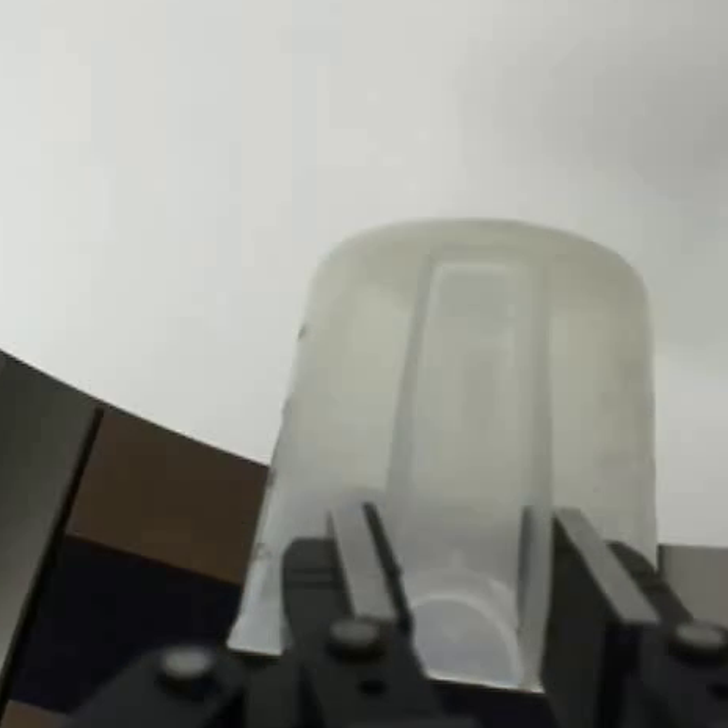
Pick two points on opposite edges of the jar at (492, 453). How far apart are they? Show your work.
Actual size ≈ 6.1 cm
Edge pixels: (281, 421), (654, 478)
Size in pixels = √((654 - 281)² + (478 - 421)²) = 377 px
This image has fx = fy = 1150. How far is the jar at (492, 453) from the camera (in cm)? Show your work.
Depth = focal length × actual size / size in pixels = 1150 × 6.1 / 377 = 18.6 cm
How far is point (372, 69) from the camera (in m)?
0.370
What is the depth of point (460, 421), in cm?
17.9
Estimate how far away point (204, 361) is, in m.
0.498
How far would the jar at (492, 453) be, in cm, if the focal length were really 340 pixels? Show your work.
Depth = focal length × actual size / size in pixels = 340 × 6.1 / 377 = 5.5 cm
